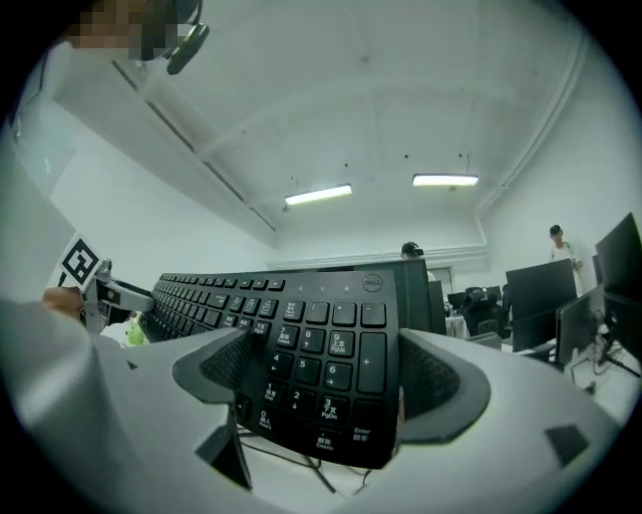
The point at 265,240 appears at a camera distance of 13.1 ft.
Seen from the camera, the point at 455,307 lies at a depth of 6.9 ft.
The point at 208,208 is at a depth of 7.6 ft.
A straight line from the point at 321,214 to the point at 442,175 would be 9.2 ft long.
